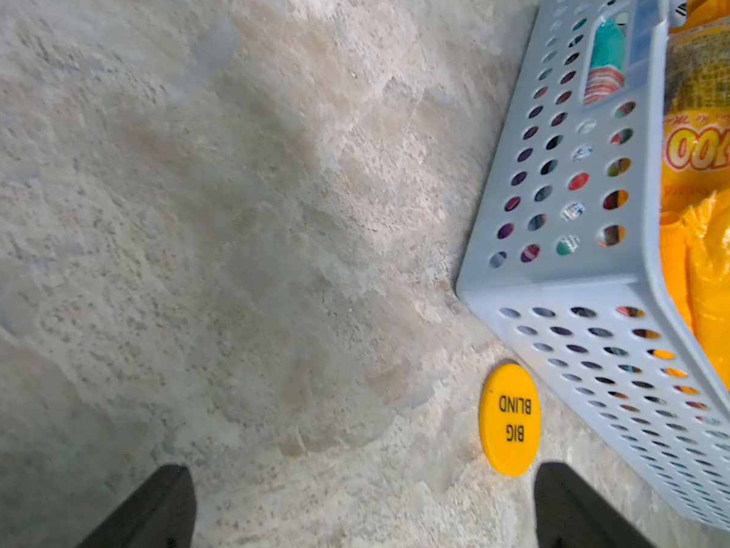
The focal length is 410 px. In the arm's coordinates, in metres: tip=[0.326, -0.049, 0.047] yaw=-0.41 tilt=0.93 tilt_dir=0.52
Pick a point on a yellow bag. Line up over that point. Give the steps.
Yellow bag: at (727, 50)
Going straight down, the gripper lands at: (278, 450)
Gap right in the picture ~ 0.211 m
Gap up in the picture ~ 0.177 m
Picture right, in the arm's axes = (cos(yaw), sin(yaw)) = (cos(-0.41), sin(-0.41)) = (0.917, -0.399)
Picture up, in the arm's axes = (-sin(yaw), cos(yaw)) = (0.399, 0.917)
Move = gap right * picture right + gap up * picture up = 0.211 * (0.917, -0.399) + 0.177 * (0.399, 0.917) = (0.264, 0.078) m
New position = tip + move = (0.326, -0.049) + (0.264, 0.078) = (0.590, 0.029) m
Distance to move = sqrt(0.264**2 + 0.078**2) = 0.275 m
Already lined up (within 0.02 m)? 0.275 >= 0.02, so no
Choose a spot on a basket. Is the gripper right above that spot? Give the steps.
Basket: at (561, 282)
Going straight down, the gripper lands at: (278, 450)
Gap right in the picture ~ 0.079 m
Gap up in the picture ~ 0.051 m
Picture right, in the arm's axes = (cos(yaw), sin(yaw)) = (cos(-0.41), sin(-0.41)) = (0.917, -0.399)
Picture up, in the arm's axes = (-sin(yaw), cos(yaw)) = (0.399, 0.917)
Move = gap right * picture right + gap up * picture up = 0.079 * (0.917, -0.399) + 0.051 * (0.399, 0.917) = (0.093, 0.015) m
New position = tip + move = (0.326, -0.049) + (0.093, 0.015) = (0.419, -0.034) m
Distance to move = sqrt(0.093**2 + 0.015**2) = 0.094 m
Lined up (within 0.02 m)? 0.094 >= 0.02, so no
